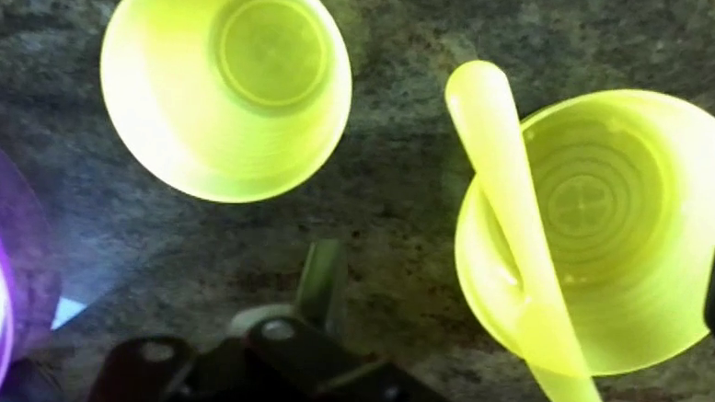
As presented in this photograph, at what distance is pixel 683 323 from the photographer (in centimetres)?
27.6

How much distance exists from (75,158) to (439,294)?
0.581 ft

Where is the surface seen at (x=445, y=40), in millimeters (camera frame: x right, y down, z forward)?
(38, -68, 284)

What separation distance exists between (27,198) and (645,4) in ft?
0.94

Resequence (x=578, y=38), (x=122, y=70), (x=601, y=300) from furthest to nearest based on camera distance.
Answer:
(x=601, y=300) > (x=578, y=38) > (x=122, y=70)

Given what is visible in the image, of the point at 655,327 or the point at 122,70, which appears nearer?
the point at 122,70

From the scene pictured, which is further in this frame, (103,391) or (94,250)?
(94,250)

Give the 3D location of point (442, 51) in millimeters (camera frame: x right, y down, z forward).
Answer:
(36, -64, 285)

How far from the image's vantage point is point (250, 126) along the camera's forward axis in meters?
0.29

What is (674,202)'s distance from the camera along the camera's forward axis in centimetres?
29.7

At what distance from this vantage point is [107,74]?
211 mm

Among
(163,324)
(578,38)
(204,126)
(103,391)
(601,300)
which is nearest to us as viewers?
(103,391)

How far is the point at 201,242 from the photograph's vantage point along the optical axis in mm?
320

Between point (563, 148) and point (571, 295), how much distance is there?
72mm

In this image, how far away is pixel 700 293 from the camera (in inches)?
10.94

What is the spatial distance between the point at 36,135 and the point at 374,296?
0.17 meters

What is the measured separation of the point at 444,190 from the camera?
1.001ft

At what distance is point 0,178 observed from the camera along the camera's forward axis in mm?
315

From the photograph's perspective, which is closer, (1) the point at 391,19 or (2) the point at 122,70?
(2) the point at 122,70

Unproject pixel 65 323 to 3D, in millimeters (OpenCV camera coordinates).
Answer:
(-141, 59, 338)

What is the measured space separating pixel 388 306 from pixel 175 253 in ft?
0.34

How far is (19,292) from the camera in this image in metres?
0.33

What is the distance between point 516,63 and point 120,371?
22.4 cm
